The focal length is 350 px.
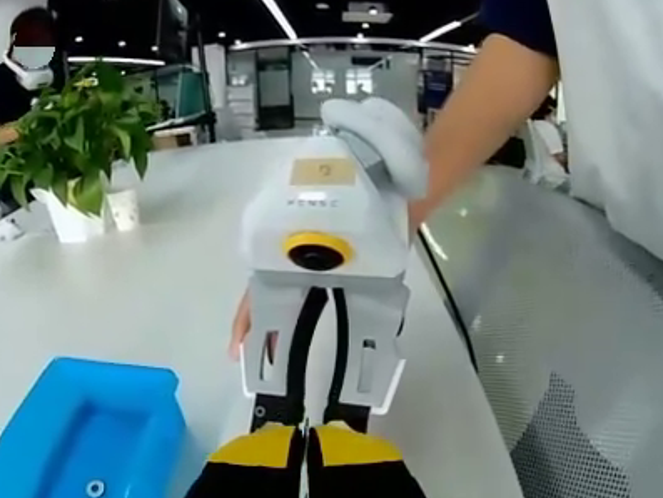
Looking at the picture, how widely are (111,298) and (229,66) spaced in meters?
5.57

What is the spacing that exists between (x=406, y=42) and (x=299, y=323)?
611.5 centimetres

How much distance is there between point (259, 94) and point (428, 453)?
18.731 feet

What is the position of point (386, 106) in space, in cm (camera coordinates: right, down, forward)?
(2.5, -6.3, 14.7)

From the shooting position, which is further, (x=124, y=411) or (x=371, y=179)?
(x=124, y=411)

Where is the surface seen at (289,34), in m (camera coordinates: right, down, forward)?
(-0.579, -3.362, 4.774)

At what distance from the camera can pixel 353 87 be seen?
5.22 m

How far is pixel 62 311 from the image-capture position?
35.5cm

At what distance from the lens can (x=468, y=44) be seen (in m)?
5.14

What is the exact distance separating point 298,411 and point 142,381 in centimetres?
13.0

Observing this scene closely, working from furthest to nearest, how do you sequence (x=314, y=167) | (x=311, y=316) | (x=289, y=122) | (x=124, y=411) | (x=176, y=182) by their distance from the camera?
1. (x=289, y=122)
2. (x=176, y=182)
3. (x=124, y=411)
4. (x=311, y=316)
5. (x=314, y=167)

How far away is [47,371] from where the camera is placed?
0.650 ft

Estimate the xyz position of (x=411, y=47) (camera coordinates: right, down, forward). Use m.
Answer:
(1.367, -3.305, 5.049)

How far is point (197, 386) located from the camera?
0.883 ft

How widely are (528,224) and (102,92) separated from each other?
0.69 m

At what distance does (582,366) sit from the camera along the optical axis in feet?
0.70

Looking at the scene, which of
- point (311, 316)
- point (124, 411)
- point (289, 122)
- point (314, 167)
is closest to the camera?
point (314, 167)

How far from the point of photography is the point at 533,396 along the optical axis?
0.791ft

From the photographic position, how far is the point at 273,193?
0.435 feet

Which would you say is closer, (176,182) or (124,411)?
(124,411)

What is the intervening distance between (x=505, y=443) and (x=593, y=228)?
0.19 metres

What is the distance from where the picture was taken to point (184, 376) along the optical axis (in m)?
0.28

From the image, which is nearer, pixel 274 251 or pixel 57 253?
pixel 274 251
